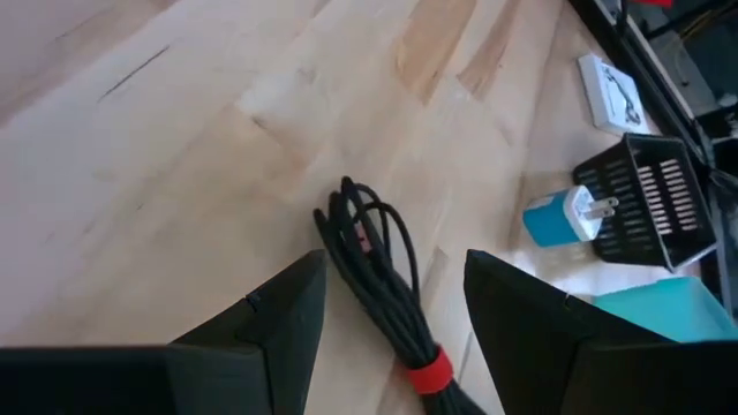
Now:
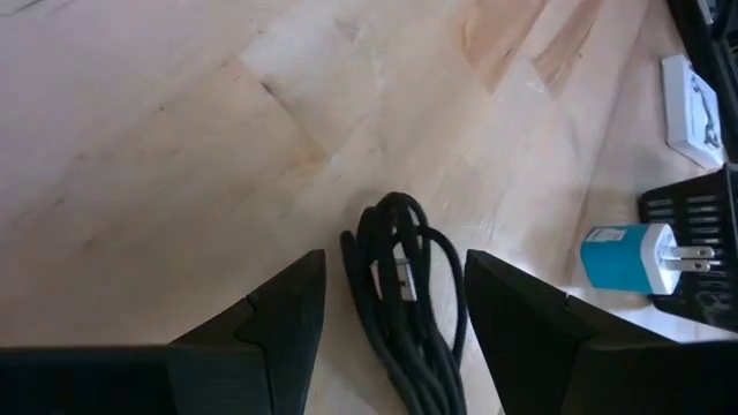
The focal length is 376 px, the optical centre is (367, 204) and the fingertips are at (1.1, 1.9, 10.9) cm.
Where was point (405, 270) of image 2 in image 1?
[362, 229]
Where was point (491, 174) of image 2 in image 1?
[435, 169]
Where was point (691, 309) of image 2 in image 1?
[626, 255]
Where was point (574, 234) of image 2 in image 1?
[515, 206]
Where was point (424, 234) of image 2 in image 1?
[379, 207]
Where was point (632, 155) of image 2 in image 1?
[562, 138]
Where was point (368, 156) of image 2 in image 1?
[334, 163]
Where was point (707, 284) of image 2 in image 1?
[632, 231]
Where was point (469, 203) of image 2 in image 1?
[419, 192]
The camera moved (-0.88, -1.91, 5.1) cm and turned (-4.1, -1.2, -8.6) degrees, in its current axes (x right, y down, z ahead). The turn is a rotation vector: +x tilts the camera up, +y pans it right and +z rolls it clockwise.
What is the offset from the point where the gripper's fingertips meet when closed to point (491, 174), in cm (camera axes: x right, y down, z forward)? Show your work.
Same point in image 1: (435, 169)
Lens distortion: small
With the camera's turn undone = (435, 169) rotated by (4.1, 1.2, 8.6) degrees = (450, 153)
Disparity in x = 450 − 491 = -41 px
Pixels from centre = 450 − 367 = 83 px
Depth = (focal length × move right − pixels from centre × move ahead) / disparity = (376 × (-0.88) − 83 × 5.1) / (-41) = (-330.88 − 423.3) / (-41) = -754.18 / (-41) = 18.4 cm
Right of the camera = (x − centre x) × depth / focal length = (491 − 367) × 18.4 / 376 = 6.1 cm
Down from the camera = (y − centre y) × depth / focal length = (174 − 204) × 18.4 / 376 = -1.5 cm
From the fingertips = (right, down, depth) − fingertips = (6.1, -1.5, 18.4) − (1.1, 1.9, 10.9) = (5.0, -3.4, 7.5) cm
If I closed now, would that point be between the fingertips? no
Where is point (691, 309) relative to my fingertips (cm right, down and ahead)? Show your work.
Same point in image 1: (626, 255)
Lens distortion: small
With the camera's turn undone = (626, 255) rotated by (4.1, 1.2, 8.6) degrees = (626, 267)
Disparity in x = 626 − 691 = -65 px
Pixels from centre = 626 − 367 = 259 px
Depth = (focal length × move right − pixels from centre × move ahead) / disparity = (376 × (-0.88) − 259 × 5.1) / (-65) = (-330.88 − 1320.9) / (-65) = -1651.78 / (-65) = 25.4 cm
Right of the camera ≈ 22.2 cm
Down from the camera ≈ 7.2 cm
From the fingertips = (right, down, depth) − fingertips = (22.2, 7.2, 25.4) − (1.1, 1.9, 10.9) = (21.1, 5.3, 14.5) cm
If I closed now, would that point be between the fingertips? no
